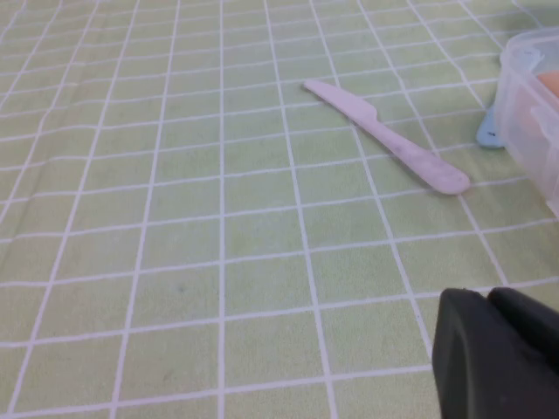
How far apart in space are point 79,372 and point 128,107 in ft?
0.824

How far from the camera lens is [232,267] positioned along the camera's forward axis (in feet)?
0.973

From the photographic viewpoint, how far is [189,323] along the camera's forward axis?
271 millimetres

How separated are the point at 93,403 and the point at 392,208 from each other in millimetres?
192

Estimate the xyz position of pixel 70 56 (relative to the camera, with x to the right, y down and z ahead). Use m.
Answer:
(-0.209, -0.157, 0.532)

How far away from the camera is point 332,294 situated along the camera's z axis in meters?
0.275

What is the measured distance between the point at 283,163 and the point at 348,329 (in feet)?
0.470

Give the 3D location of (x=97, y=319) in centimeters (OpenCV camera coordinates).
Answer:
(-9.6, 5.5, 27.9)

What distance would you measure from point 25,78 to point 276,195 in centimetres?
30.9

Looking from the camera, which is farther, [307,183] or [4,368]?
[307,183]

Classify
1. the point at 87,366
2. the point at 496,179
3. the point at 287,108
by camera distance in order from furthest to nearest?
the point at 287,108 > the point at 496,179 > the point at 87,366

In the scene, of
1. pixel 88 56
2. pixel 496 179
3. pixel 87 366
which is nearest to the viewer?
pixel 87 366

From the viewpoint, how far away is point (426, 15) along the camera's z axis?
0.522 meters

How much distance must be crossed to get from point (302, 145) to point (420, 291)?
5.90 inches

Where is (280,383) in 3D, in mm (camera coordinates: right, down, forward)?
(0, 76, 240)

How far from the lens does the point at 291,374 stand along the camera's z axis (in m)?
0.243

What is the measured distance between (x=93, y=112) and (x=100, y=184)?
0.339 feet

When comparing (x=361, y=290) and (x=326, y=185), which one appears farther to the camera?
(x=326, y=185)

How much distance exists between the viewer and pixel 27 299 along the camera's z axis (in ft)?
0.964

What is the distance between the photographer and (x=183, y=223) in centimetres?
32.8

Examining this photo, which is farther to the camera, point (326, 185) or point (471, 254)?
point (326, 185)

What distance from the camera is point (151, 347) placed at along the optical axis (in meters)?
0.262

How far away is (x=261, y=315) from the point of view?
270mm
